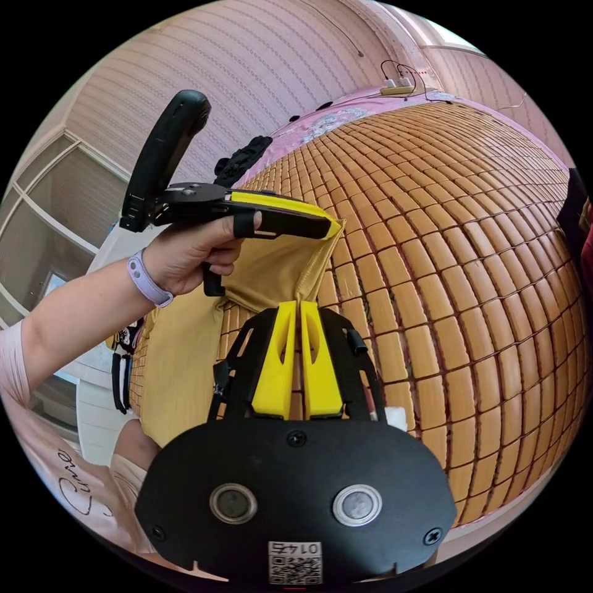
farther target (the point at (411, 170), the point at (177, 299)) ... The point at (177, 299).
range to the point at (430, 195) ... 0.141 metres.
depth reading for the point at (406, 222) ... 0.150 metres.
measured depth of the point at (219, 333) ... 0.249 metres.
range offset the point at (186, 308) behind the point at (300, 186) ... 0.067 metres.
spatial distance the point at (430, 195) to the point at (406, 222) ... 0.056 metres.
